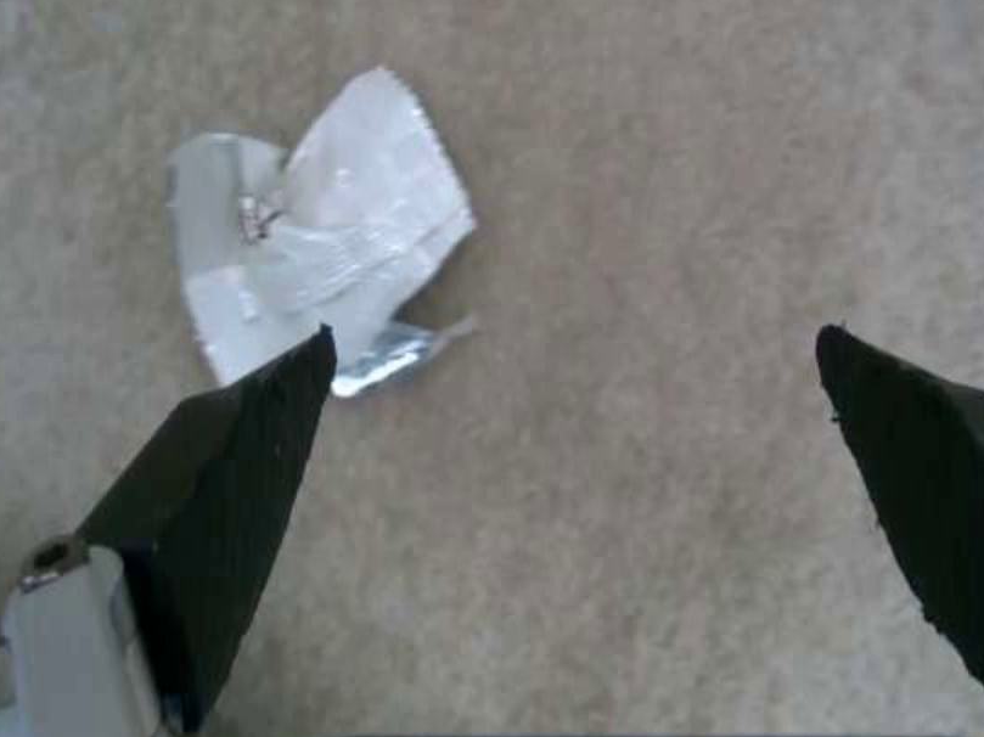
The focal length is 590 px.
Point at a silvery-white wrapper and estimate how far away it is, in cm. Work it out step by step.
Location: (330, 232)
Endpoints: (186, 298), (466, 193)
Apparent size = √((466 - 186)² + (298 - 193)²) = 299 px
Physical size ≈ 8.2 cm
Depth = focal length · physical size / apparent size = 590 · 8.2 / 299 = 16.2 cm
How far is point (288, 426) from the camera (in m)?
0.104
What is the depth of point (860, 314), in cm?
20.0
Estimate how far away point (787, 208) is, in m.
0.193
